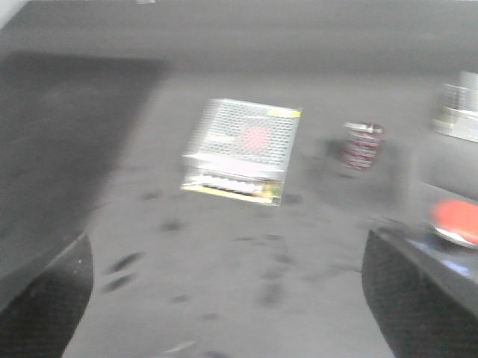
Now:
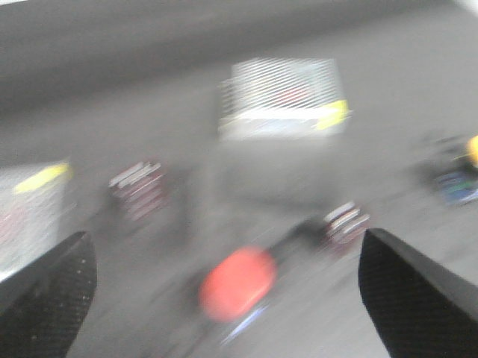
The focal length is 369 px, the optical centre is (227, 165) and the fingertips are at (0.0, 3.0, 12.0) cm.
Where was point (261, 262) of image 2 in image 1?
out of view
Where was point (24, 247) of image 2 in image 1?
[271, 153]
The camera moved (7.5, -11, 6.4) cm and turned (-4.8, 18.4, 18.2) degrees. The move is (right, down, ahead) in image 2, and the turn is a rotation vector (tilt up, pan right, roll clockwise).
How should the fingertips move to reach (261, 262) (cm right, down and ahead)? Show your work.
Same point in image 1: out of view, so can't triangulate
Estimated depth ≈ 27.8 cm
Right of the camera = (x - centre x) · depth / focal length = (261 - 227) · 27.8 / 369 = 2.6 cm
Down from the camera = (y - centre y) · depth / focal length = (262 - 165) · 27.8 / 369 = 7.3 cm
From the fingertips = (right, down, depth) - fingertips = (2.6, 7.3, 27.8) - (0.0, 3.0, 12.0) = (2.6, 4.3, 15.8) cm
Between the fingers? no
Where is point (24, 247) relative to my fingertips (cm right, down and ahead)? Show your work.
Same point in image 1: (271, 153)
Lens distortion: small
Corrected for the turn = (271, 153) rotated by (4.8, -18.4, -18.2) degrees = (142, 127)
Parallax in y = 127 - 247 = -120 px
Pixels from centre = 127 - 165 = -38 px
Depth = (focal length · move down - pixels from centre · move ahead) / parallax = (369 · (-11) - (-38) · 6.4) / (-120) = (-4059 - (-243.2)) / (-120) = -3815.8 / (-120) = 31.8 cm
Right of the camera ≈ -17.2 cm
Down from the camera ≈ 7.0 cm
From the fingertips = (right, down, depth) - fingertips = (-17.2, 7.0, 31.8) - (0.0, 3.0, 12.0) = (-17.2, 4.0, 19.8) cm
Between the fingers? no
